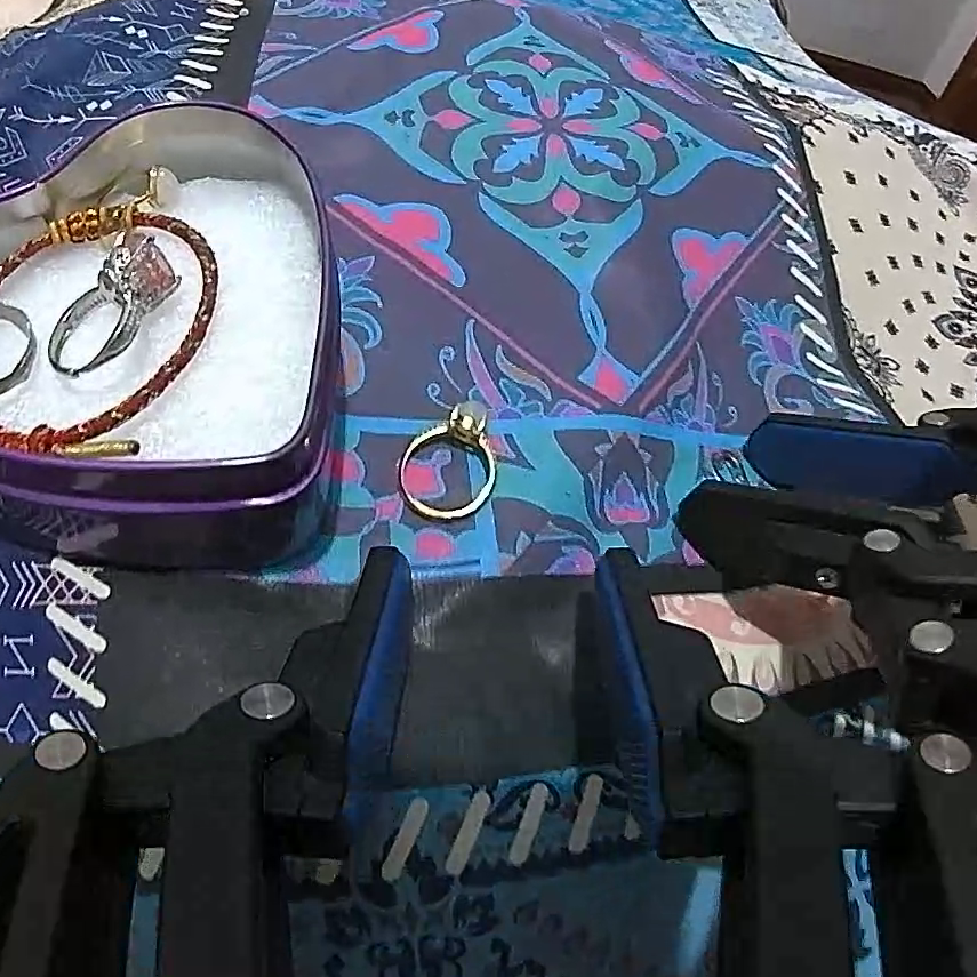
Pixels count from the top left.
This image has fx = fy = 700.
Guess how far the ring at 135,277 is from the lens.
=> 0.122 metres, roughly.
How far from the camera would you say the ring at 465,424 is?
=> The ring at 465,424 sits about 0.148 metres away.
